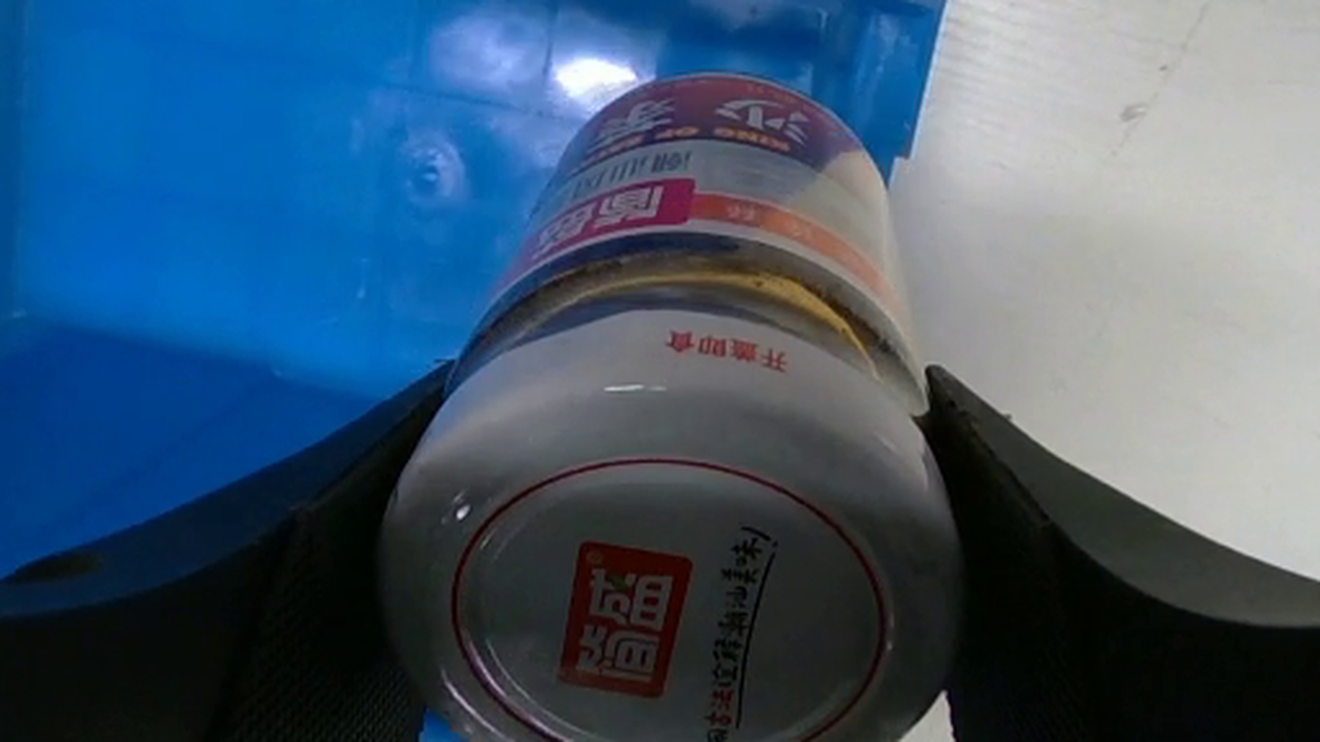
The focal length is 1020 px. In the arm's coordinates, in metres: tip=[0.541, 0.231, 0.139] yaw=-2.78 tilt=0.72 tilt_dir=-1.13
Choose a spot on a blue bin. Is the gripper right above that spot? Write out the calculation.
Blue bin: at (264, 37)
Spot straight below the gripper: (696, 384)
Gap right in the image ~ -0.124 m
Gap up in the image ~ 0.056 m
Image right, in the arm's axes = (cos(yaw), sin(yaw)) = (cos(-2.78), sin(-2.78)) = (-0.935, -0.354)
Image up, in the arm's axes = (-sin(yaw), cos(yaw)) = (0.354, -0.935)
Move = gap right * image right + gap up * image up = -0.124 * (-0.935, -0.354) + 0.056 * (0.354, -0.935) = (0.136, -0.008) m
New position = tip + move = (0.541, 0.231) + (0.136, -0.008) = (0.677, 0.223) m
Length of the move = sqrt(0.136**2 + (-0.008)**2) = 0.136 m
Lined up (within 0.02 m)? 0.136 >= 0.02, so no
